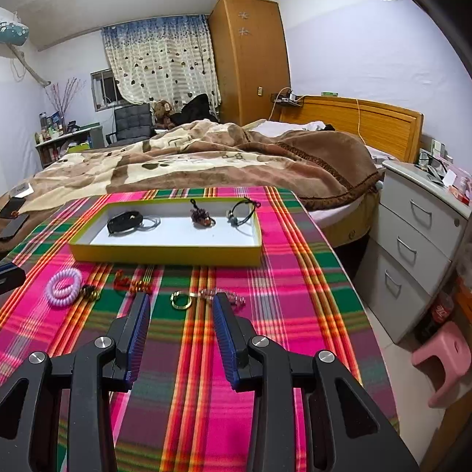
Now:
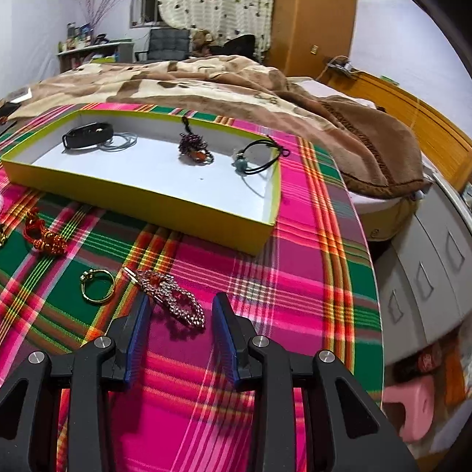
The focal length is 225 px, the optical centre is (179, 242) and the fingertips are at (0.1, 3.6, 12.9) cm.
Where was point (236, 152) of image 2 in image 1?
[228, 213]
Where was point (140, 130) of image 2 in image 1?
[158, 212]
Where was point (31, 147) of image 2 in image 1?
[85, 234]
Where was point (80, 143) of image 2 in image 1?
[120, 228]
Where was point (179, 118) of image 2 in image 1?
[182, 199]
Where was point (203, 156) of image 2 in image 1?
[209, 221]
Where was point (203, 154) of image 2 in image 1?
[208, 220]
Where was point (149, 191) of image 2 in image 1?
[185, 247]
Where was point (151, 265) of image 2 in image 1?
[205, 286]
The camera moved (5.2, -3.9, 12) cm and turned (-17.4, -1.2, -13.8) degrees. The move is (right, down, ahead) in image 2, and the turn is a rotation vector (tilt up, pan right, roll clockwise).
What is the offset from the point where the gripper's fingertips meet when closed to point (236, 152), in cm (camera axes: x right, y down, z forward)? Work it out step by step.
In image 1: (228, 213)
Lens distortion: too large to triangulate
Depth by eye ≈ 24.0 cm
Right of the camera ≈ 6.6 cm
Down from the camera ≈ -10.4 cm
Offset = (right, down, depth) − fingertips = (6.6, -10.4, 24.0) − (0.1, 3.6, 12.9) = (6.5, -14.0, 11.1) cm
Is that point where the fingertips would close? no
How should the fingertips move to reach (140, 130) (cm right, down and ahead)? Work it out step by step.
In image 1: (158, 212)
Lens distortion: too large to triangulate
Depth by eye ≈ 26.5 cm
Right of the camera ≈ -5.1 cm
Down from the camera ≈ -14.7 cm
Offset = (right, down, depth) − fingertips = (-5.1, -14.7, 26.5) − (0.1, 3.6, 12.9) = (-5.2, -18.3, 13.6) cm
Is that point where the fingertips would close? no
